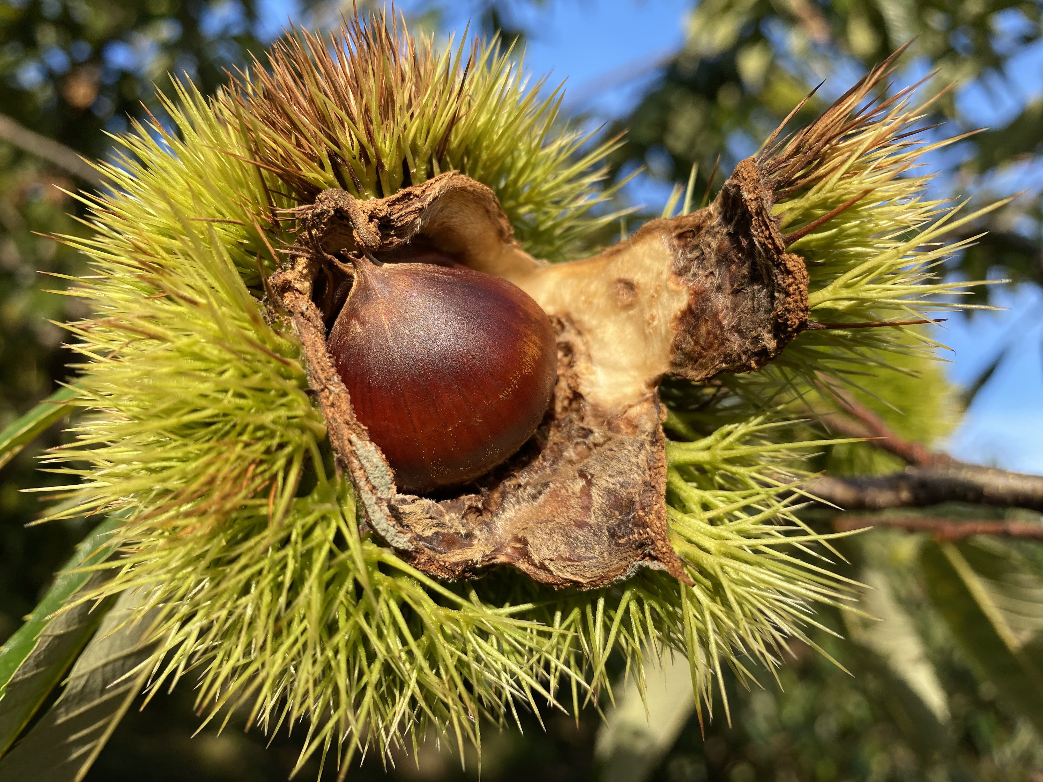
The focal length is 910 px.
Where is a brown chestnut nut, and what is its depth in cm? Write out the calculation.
Pixel: (442, 368)
Opposite edges: (365, 260), (505, 458)
Apparent size = √((505 - 365)² + (458 - 260)²) = 242 px
Real size ≈ 2.8 cm
Depth = focal length · real size / apparent size = 910 · 2.8 / 242 = 10.5 cm
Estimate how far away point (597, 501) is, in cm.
11.1
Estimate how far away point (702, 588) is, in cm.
10.3
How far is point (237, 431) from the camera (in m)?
0.094
